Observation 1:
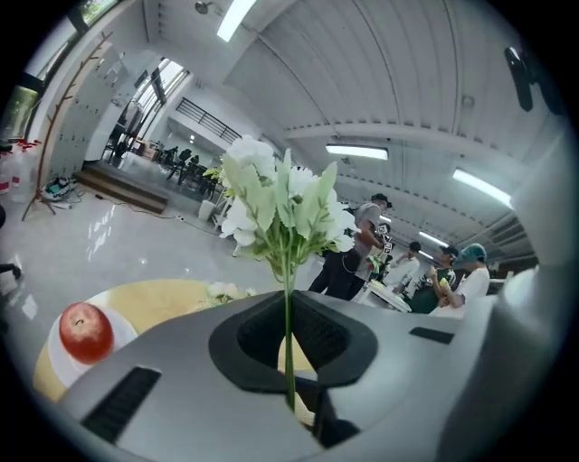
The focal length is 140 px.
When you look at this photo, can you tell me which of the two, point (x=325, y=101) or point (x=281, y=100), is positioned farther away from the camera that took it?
point (x=281, y=100)
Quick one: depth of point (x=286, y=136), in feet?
9.9 feet
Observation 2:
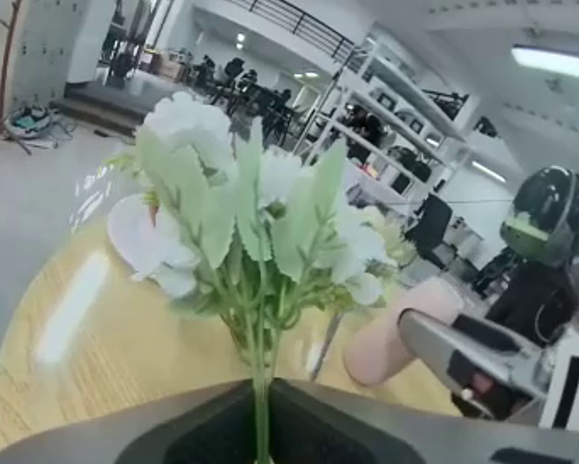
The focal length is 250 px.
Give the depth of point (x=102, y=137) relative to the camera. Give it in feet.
6.3 feet
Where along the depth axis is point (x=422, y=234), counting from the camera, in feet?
8.8 feet
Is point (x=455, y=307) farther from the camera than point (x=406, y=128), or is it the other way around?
point (x=406, y=128)
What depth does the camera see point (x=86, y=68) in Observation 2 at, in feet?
7.1 feet
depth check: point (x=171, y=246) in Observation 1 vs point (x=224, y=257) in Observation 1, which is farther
point (x=224, y=257) in Observation 1
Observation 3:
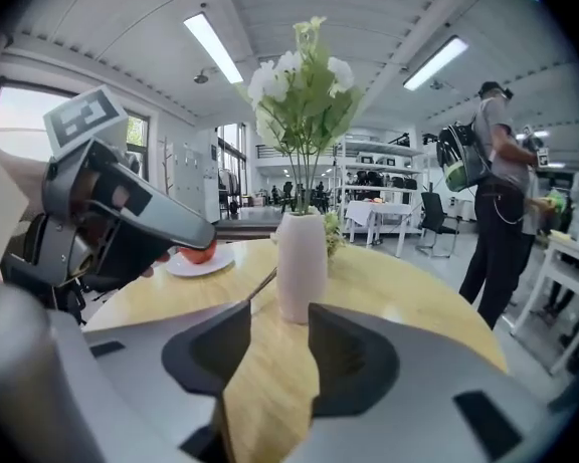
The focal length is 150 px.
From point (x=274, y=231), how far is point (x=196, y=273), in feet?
8.9 feet
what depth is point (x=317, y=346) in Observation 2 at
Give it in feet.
0.8 feet
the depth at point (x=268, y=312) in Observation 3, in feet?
0.6 feet
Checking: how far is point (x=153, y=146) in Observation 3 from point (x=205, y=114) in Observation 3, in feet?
4.9 feet
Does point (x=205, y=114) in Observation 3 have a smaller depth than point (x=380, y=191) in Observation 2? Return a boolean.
false
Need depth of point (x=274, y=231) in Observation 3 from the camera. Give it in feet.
9.7 feet
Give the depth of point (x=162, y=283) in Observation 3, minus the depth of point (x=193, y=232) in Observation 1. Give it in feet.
-5.7 feet
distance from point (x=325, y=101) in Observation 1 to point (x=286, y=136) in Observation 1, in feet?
5.0 feet
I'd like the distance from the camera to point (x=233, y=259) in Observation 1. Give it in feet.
6.4 feet
